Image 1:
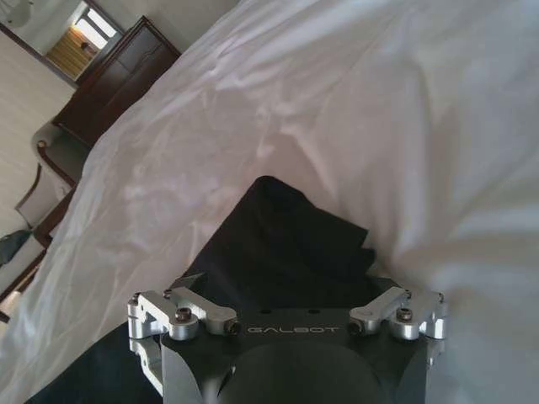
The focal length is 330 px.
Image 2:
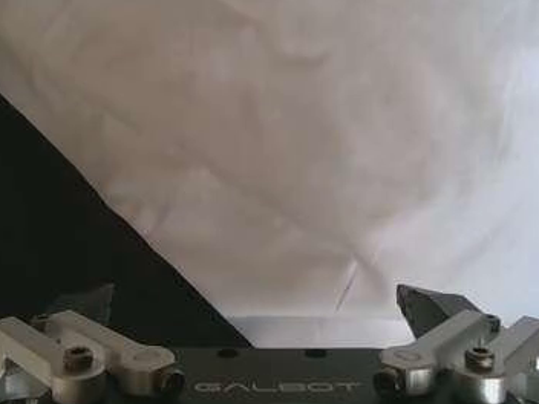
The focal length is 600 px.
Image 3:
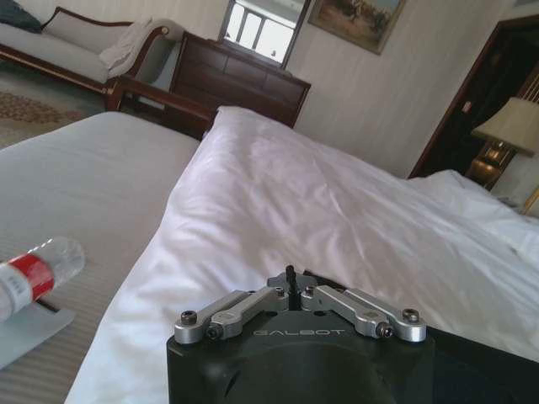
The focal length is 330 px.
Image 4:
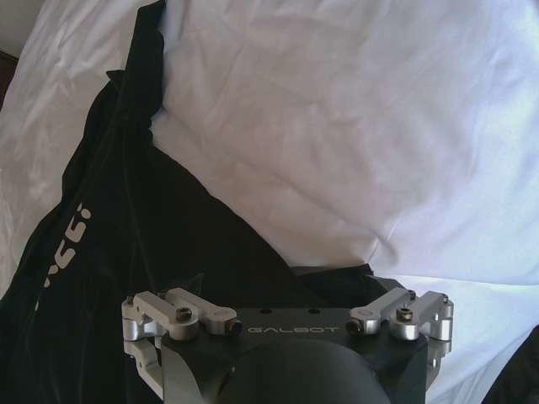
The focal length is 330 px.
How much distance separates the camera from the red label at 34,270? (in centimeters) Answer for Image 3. Roughly 41.7 centimetres
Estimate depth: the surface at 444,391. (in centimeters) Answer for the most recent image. Roughly 24.9 centimetres
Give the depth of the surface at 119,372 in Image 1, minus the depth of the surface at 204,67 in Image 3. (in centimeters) -254.6 centimetres
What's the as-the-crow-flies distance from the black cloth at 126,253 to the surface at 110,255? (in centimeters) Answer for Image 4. Roughly 3.9 centimetres
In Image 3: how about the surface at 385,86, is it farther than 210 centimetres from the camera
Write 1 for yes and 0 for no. 1
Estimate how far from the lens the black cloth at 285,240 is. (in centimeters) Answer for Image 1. Roughly 23.2 centimetres
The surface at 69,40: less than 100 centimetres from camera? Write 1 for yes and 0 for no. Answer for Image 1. 0
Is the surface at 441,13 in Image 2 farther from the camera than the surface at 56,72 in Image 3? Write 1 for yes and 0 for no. 0
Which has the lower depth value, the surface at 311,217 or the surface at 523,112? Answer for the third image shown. The surface at 311,217
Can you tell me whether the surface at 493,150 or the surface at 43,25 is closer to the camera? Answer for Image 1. The surface at 493,150
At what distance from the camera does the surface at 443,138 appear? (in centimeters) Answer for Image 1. Roughly 20.7 centimetres
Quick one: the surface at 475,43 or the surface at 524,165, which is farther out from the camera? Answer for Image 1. The surface at 475,43
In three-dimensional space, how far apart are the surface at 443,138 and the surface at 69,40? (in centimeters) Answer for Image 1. Roughly 352.6 centimetres
